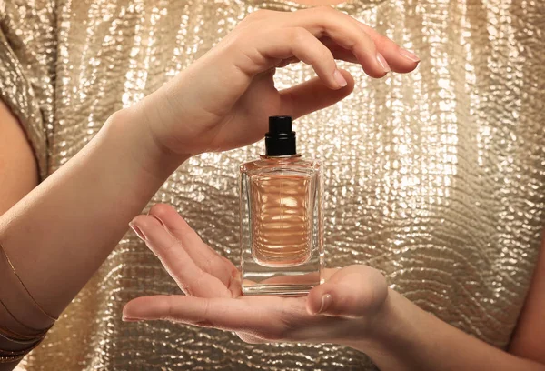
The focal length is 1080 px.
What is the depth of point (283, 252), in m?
0.712
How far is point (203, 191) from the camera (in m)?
0.848
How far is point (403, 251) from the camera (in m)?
0.843
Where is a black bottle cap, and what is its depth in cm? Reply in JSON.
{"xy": [280, 137], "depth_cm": 68.8}
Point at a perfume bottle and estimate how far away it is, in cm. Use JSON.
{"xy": [282, 216], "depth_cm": 71.0}
